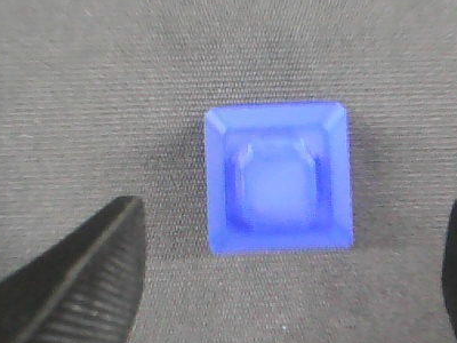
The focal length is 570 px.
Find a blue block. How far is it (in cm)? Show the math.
Location: (279, 168)
Edge pixels: (275, 104), (281, 249)
Size in the image = √((281 − 275)² + (249 − 104)²) = 145 px
True size ≈ 4.5 cm
Depth = focal length × true size / size in the image = 570 × 4.5 / 145 = 17.7 cm
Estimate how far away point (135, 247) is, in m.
0.112
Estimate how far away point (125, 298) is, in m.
0.104
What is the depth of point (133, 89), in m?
0.247
